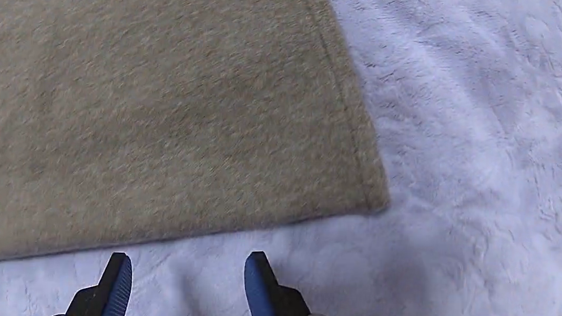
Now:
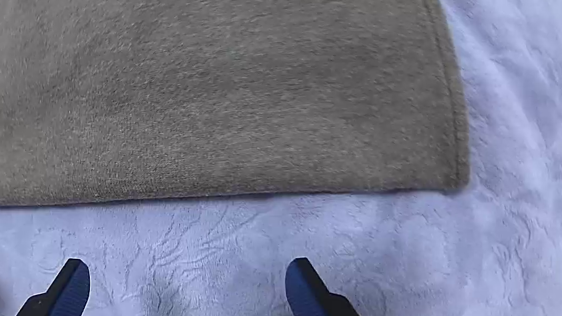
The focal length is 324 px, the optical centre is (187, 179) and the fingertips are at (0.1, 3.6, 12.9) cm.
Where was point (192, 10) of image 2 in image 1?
[81, 73]
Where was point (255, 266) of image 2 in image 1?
[172, 305]
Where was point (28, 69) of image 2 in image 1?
out of view
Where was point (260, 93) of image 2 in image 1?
[145, 145]
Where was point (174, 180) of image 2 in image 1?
[87, 235]
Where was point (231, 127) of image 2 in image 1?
[124, 182]
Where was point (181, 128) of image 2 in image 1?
[86, 188]
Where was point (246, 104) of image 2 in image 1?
[135, 158]
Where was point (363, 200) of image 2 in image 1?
[267, 233]
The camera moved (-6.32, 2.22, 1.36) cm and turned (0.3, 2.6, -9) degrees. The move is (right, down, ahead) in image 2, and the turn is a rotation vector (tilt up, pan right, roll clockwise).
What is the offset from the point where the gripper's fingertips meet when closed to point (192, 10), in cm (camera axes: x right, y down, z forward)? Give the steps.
In image 1: (81, 73)
Lens distortion: too large to triangulate
Depth ~ 16.2 cm
Right of the camera ~ 0.3 cm
Down from the camera ~ -9.3 cm
From the fingertips = (right, down, depth) - fingertips = (0.3, -9.3, 16.2) - (0.1, 3.6, 12.9) = (0.2, -12.9, 3.3) cm
Between the fingers? no
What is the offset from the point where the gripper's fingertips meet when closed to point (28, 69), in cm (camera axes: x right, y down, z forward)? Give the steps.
In image 1: out of view, so can't triangulate
Depth ~ 19.6 cm
Right of the camera ~ -11.1 cm
Down from the camera ~ -7.6 cm
From the fingertips = (right, down, depth) - fingertips = (-11.1, -7.6, 19.6) - (0.1, 3.6, 12.9) = (-11.2, -11.2, 6.7) cm
Between the fingers? no
